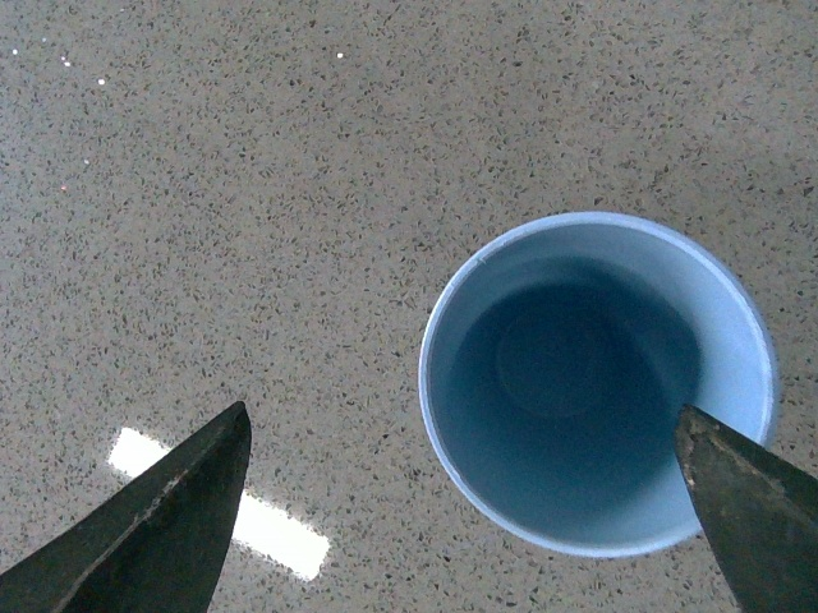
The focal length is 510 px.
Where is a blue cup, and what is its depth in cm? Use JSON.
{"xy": [575, 332], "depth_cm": 21.1}
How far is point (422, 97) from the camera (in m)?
0.234
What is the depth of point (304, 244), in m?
0.238
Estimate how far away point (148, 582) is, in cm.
6.8
